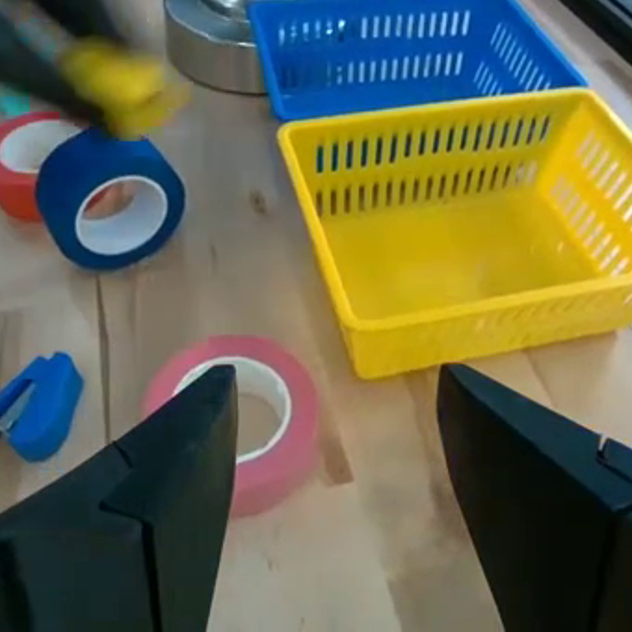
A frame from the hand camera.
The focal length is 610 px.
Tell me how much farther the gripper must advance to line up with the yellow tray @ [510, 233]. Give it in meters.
0.20 meters
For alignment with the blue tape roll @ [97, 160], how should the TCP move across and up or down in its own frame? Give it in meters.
Left: 0.09 meters, then up: 0.02 meters
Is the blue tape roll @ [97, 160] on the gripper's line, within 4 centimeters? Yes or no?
No
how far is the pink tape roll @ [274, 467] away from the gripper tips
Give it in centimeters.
10 centimeters
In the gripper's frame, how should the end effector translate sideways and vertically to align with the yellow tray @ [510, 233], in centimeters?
Right: 10 centimeters, then down: 2 centimeters
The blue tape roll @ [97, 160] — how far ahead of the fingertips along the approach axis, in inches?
6 inches
